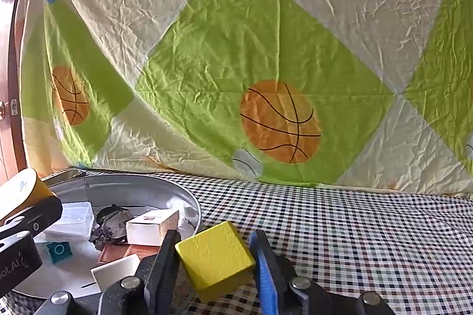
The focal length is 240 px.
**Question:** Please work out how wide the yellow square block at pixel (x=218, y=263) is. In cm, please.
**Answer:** 2.8 cm

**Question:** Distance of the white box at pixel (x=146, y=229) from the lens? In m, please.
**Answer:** 0.246 m

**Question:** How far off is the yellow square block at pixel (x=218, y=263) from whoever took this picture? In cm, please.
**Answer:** 9.7 cm

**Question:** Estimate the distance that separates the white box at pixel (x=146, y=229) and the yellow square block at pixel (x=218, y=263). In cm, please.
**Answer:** 16.7 cm

